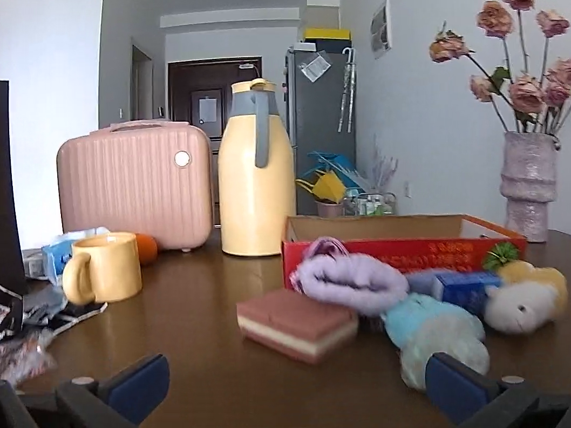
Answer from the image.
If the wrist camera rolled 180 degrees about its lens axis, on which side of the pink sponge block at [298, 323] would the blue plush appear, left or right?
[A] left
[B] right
A
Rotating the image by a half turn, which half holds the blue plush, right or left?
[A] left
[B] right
A
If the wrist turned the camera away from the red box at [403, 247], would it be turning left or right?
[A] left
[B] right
A
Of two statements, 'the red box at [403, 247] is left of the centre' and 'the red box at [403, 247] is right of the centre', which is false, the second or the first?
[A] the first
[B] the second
A
